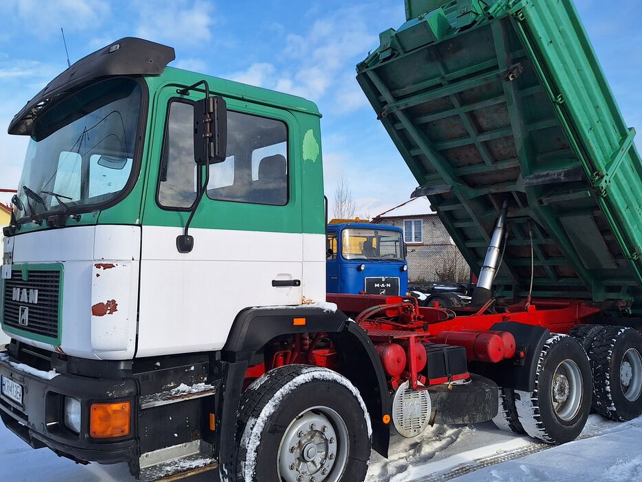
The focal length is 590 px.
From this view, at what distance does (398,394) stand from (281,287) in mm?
1323

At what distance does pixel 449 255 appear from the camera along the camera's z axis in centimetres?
3553

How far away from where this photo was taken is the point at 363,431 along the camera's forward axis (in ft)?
12.8

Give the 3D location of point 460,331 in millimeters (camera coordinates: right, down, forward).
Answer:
(1286, 825, 5381)

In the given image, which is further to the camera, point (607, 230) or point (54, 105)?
point (607, 230)

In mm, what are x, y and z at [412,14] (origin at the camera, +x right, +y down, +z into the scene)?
(967, -2403, 6164)

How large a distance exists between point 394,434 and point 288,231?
8.98ft

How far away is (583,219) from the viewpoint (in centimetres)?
593

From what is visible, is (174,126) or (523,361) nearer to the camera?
(174,126)

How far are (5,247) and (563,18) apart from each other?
507cm

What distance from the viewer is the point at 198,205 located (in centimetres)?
344

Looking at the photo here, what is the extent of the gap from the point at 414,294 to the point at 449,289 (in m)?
2.20

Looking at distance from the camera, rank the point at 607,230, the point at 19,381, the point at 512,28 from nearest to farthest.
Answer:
the point at 19,381
the point at 512,28
the point at 607,230

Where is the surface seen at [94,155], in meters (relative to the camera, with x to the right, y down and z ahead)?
(-1.38, -0.53, 3.64)

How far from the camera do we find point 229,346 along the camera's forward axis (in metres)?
3.57

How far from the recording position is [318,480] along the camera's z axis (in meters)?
3.76

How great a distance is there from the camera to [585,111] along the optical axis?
5.32 metres

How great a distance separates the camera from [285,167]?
12.8 ft

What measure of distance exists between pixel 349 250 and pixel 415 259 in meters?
27.4

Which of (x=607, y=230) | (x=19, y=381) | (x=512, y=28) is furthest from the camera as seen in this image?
(x=607, y=230)

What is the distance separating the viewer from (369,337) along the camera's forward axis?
471 centimetres

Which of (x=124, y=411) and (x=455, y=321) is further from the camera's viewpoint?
(x=455, y=321)

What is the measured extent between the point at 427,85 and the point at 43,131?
341 centimetres
